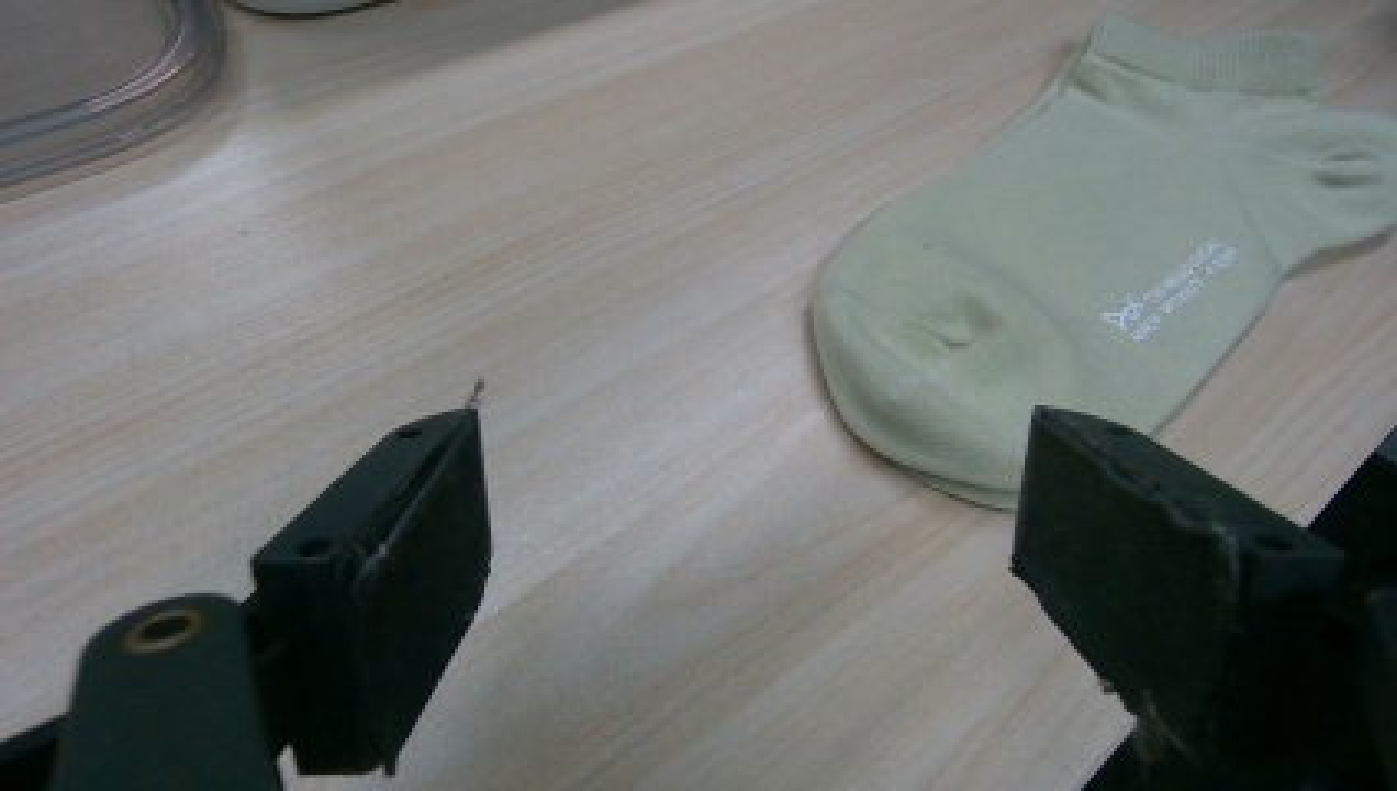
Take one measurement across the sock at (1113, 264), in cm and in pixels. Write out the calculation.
Physical size ≈ 8.3 cm
Endpoints: (1003, 135), (1206, 374)
Apparent size = √((1206 − 1003)² + (374 − 135)²) = 314 px
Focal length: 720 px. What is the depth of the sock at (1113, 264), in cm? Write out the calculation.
Depth = focal length × physical size ÷ apparent size = 720 × 8.3 ÷ 314 = 19.0 cm
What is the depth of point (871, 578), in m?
0.132
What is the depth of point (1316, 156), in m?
0.214
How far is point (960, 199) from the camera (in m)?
0.185
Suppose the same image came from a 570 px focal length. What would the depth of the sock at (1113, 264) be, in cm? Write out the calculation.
Depth = focal length × physical size ÷ apparent size = 570 × 8.3 ÷ 314 = 15.1 cm
